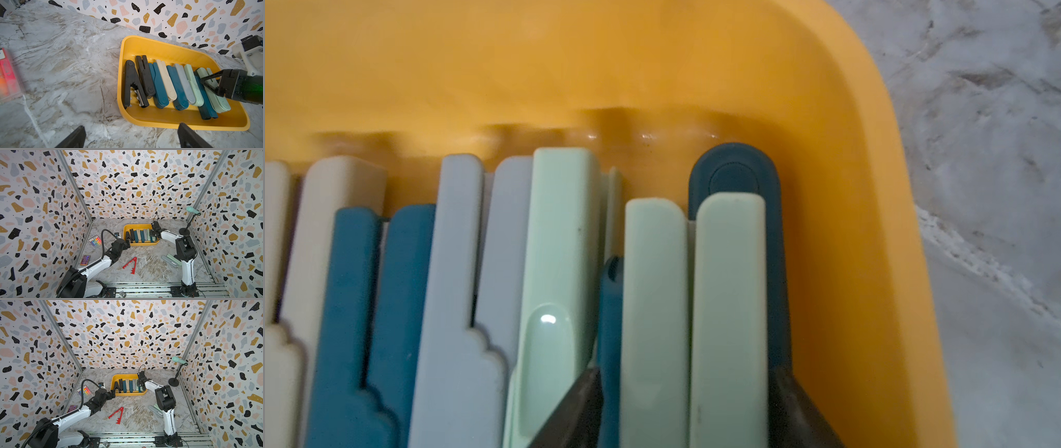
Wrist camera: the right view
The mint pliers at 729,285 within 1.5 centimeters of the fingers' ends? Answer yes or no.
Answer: no
